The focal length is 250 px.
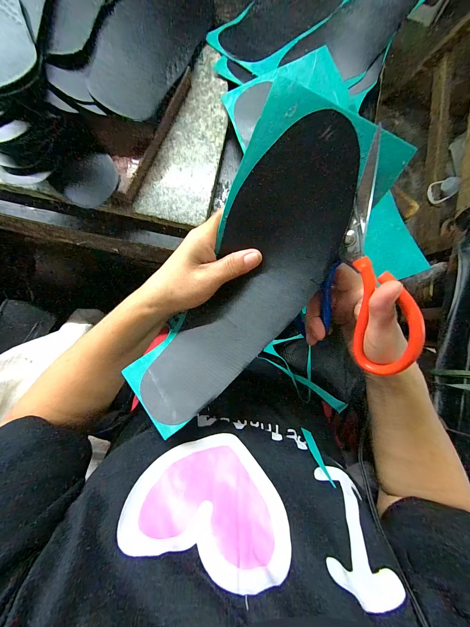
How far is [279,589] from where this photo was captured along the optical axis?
5.82 inches

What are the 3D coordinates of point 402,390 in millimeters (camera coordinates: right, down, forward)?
(161, 74, 236)

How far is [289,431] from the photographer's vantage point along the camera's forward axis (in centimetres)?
28.7

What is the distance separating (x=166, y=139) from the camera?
31.2 centimetres

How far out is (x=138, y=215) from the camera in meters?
0.31

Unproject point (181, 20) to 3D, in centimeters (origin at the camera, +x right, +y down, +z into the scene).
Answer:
(-6.6, -36.1, 30.3)

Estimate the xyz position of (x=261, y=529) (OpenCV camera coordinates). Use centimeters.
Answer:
(2.0, 15.8, 18.0)

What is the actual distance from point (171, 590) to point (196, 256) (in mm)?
219

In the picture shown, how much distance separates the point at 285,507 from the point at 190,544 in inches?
2.88

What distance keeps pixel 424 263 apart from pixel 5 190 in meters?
0.52

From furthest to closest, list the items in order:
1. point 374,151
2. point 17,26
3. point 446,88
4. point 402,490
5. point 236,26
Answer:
point 446,88 → point 236,26 → point 402,490 → point 17,26 → point 374,151

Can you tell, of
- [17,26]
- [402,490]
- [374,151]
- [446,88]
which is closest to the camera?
[374,151]

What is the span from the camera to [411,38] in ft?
4.01

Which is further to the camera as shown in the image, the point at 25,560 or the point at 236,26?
the point at 236,26

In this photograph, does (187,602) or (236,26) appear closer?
(187,602)

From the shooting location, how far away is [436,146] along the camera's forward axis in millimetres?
923

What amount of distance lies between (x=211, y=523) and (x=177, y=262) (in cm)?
20.2

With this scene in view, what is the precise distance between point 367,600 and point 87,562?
6.78 inches

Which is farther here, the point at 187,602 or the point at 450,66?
the point at 450,66

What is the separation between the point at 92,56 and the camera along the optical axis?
10.05 inches

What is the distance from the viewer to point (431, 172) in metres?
0.93

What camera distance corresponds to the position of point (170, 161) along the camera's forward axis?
12.27 inches

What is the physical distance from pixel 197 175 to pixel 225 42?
0.632 feet
